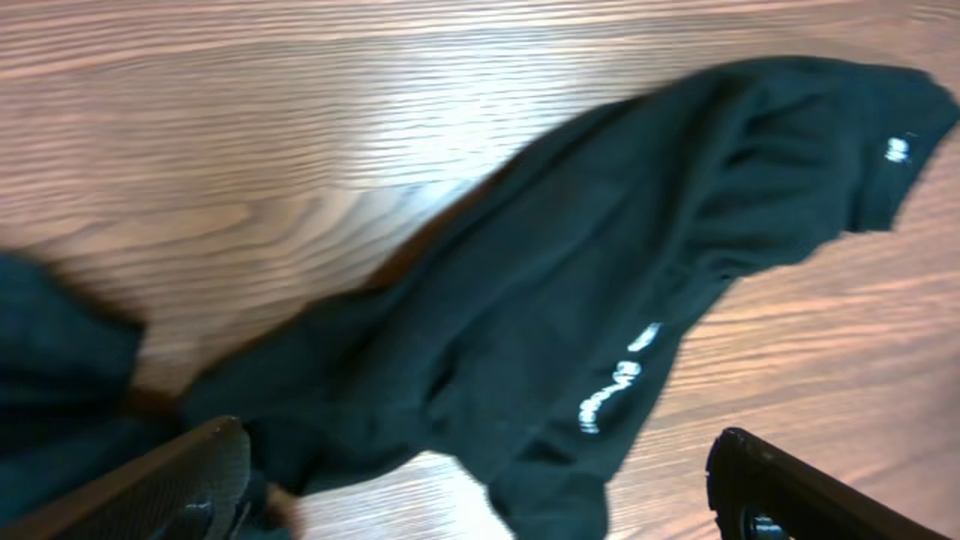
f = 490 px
* **the small white logo @ (897, 149) horizontal side vs hand:** Right
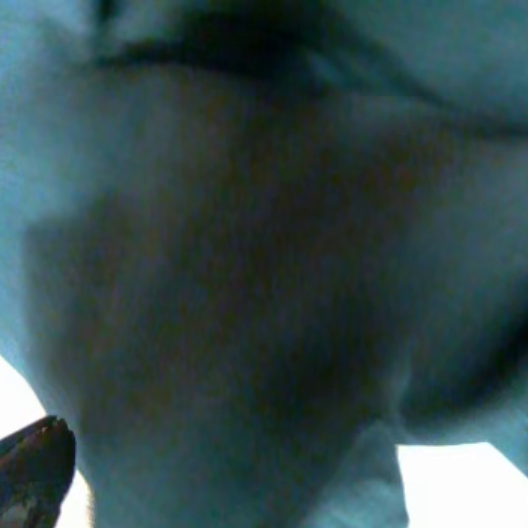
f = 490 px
* **the fabric @ (254, 260) horizontal side vs hand:** Left
